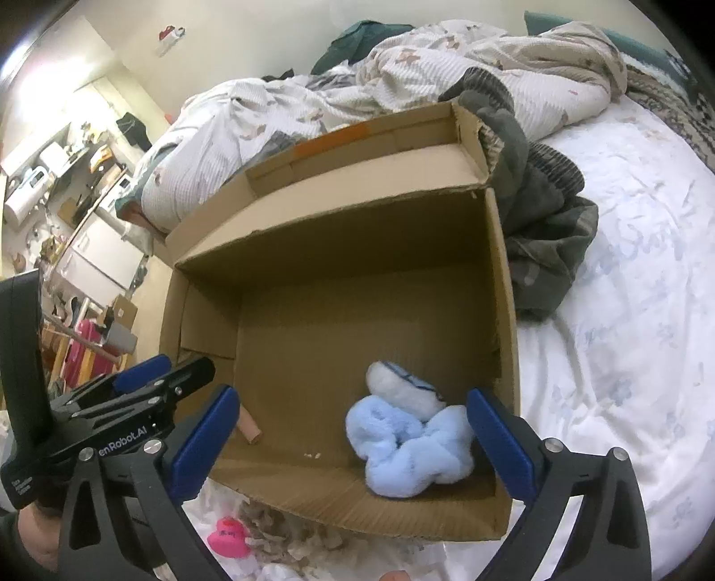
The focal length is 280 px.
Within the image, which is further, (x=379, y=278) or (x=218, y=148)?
(x=218, y=148)

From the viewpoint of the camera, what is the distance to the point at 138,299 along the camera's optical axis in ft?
6.081

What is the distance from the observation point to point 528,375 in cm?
19.5

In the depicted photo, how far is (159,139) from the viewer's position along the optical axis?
58.9 centimetres

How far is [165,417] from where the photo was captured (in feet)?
0.356

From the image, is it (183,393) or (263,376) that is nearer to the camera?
(183,393)

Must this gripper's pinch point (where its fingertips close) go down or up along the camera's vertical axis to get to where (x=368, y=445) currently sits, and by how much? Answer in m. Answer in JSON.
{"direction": "down", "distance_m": 0.060}

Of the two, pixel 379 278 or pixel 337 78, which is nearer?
pixel 379 278

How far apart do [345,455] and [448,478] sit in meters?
0.108

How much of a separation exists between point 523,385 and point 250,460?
0.828 ft

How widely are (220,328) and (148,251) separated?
0.725 m

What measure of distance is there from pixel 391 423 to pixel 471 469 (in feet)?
0.213

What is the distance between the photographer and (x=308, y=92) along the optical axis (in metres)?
0.566

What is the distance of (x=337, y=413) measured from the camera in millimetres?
236

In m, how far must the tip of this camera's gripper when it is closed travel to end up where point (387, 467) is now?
0.073

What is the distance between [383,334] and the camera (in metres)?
0.240

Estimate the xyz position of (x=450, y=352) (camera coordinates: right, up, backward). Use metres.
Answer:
(0.077, -0.035, -0.212)

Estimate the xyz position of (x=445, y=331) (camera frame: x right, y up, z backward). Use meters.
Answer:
(0.074, -0.018, -0.219)

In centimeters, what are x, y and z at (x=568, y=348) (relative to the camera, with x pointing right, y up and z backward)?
(18.7, -3.4, -18.6)

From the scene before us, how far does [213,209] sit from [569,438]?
0.436m

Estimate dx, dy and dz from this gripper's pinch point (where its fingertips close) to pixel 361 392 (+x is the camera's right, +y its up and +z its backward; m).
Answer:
(0.004, -0.036, -0.104)

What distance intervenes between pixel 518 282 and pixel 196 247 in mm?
301

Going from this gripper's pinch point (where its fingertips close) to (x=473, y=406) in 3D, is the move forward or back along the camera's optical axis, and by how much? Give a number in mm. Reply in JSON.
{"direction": "back", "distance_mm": 28}

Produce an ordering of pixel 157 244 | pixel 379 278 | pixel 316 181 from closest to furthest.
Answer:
1. pixel 379 278
2. pixel 316 181
3. pixel 157 244

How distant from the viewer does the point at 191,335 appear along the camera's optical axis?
25.0 cm

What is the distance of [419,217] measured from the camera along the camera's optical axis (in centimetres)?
16.2

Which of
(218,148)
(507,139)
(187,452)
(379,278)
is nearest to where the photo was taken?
(187,452)
